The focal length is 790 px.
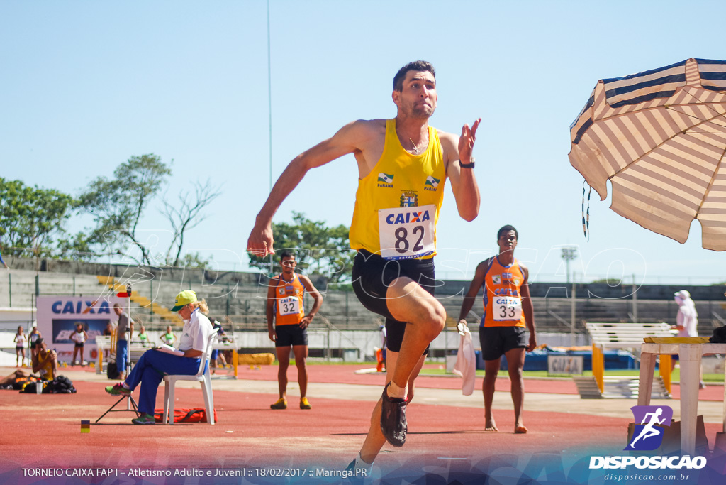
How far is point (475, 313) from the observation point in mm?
46562

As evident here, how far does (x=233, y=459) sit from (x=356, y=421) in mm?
4245

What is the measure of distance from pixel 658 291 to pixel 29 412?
181ft

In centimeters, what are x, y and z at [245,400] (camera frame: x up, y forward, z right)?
(-273, 1370, -204)

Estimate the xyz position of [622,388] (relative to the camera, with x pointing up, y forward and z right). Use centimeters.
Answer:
(-278, 1510, 496)

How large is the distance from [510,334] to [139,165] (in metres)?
57.8

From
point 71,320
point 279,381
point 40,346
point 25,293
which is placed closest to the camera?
point 279,381

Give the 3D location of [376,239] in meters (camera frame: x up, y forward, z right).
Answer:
(0.02, 4.56, 0.08)

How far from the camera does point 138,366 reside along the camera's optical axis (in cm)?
887

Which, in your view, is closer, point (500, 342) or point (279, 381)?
point (500, 342)

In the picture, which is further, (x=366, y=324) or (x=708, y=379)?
(x=366, y=324)

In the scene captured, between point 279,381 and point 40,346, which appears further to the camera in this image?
point 40,346

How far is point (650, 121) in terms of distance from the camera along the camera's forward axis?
5625 millimetres

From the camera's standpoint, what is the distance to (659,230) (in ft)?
19.6

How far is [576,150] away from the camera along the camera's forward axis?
5.41m

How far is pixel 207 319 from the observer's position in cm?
935

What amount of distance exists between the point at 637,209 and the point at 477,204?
194cm

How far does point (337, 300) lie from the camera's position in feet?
169

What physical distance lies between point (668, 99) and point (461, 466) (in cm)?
281

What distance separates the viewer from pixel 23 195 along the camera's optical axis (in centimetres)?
5547

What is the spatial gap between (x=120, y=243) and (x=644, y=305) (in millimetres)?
35637

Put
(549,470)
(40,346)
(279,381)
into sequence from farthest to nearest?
(40,346) > (279,381) > (549,470)

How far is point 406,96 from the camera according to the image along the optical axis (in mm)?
4672
